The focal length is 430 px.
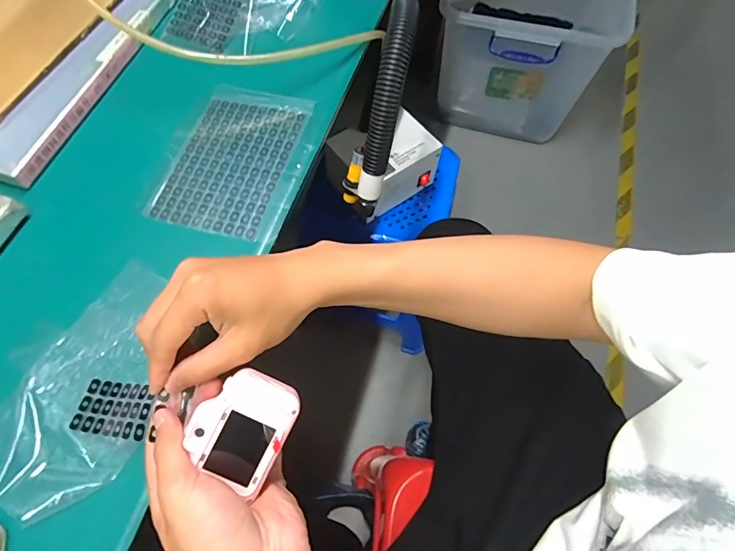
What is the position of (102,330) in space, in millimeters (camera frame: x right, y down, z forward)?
(-218, 45, 344)

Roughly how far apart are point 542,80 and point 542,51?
114 mm

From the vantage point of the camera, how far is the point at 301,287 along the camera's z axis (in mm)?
300

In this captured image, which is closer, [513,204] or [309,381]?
[309,381]

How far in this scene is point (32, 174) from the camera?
0.404 meters

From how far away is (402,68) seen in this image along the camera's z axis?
0.429m

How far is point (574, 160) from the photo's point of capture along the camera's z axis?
57.95 inches

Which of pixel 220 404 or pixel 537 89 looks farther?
pixel 537 89

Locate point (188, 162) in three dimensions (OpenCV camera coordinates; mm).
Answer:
(-179, -113, 424)

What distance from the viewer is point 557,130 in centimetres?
140.1

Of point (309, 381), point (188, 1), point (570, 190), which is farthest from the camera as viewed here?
point (570, 190)

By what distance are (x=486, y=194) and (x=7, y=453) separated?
157.8 cm

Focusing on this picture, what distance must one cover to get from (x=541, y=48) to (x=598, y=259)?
1016 mm

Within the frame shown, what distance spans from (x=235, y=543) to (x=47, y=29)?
25.74 inches

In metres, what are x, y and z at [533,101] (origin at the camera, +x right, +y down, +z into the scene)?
(0.498, -0.523, 1.330)

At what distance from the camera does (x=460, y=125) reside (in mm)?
1494

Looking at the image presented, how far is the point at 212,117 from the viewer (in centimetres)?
45.4

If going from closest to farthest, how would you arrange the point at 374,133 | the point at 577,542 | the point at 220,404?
the point at 220,404
the point at 577,542
the point at 374,133

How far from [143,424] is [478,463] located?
0.407m

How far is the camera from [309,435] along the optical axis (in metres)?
1.036

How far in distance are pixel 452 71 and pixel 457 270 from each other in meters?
1.188

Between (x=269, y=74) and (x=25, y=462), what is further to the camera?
(x=269, y=74)

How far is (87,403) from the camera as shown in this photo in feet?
1.034
